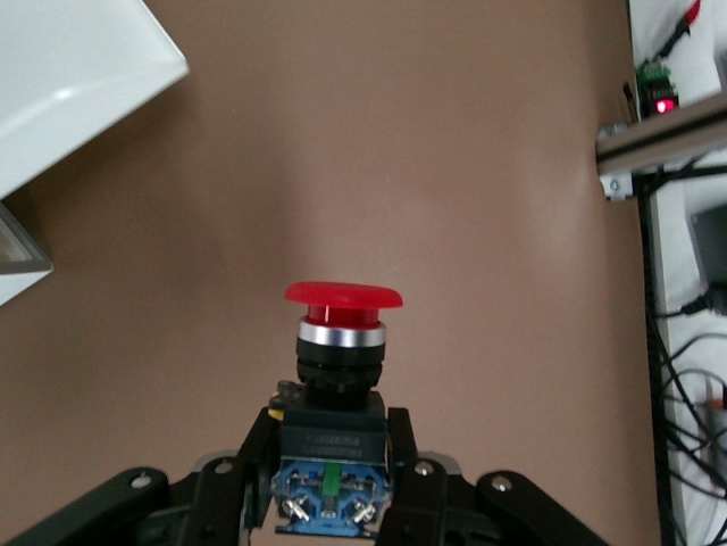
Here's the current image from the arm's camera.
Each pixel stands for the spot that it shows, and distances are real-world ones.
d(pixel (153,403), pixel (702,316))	59.8 cm
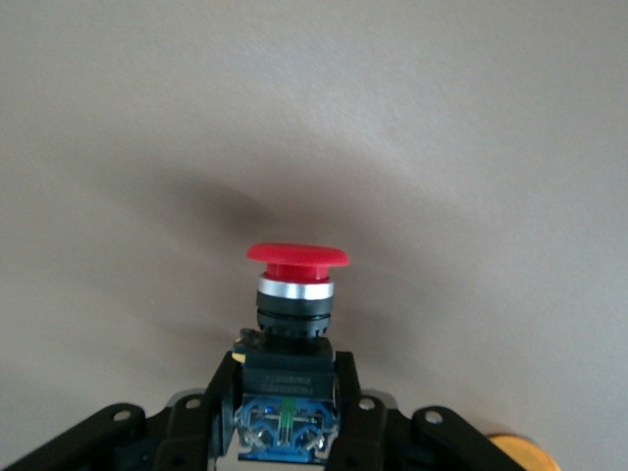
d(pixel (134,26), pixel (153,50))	1.2 cm
